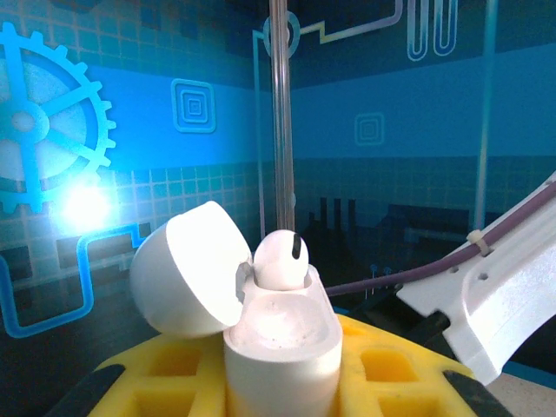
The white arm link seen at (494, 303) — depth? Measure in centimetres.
~19.1 centimetres.
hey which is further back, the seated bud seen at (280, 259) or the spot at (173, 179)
The spot at (173, 179).
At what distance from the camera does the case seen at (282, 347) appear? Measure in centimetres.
~5.4 centimetres.
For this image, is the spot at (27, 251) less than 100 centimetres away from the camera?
Yes.
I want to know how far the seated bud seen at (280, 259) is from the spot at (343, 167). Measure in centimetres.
~81.1 centimetres.
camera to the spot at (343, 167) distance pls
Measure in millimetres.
~866 millimetres.
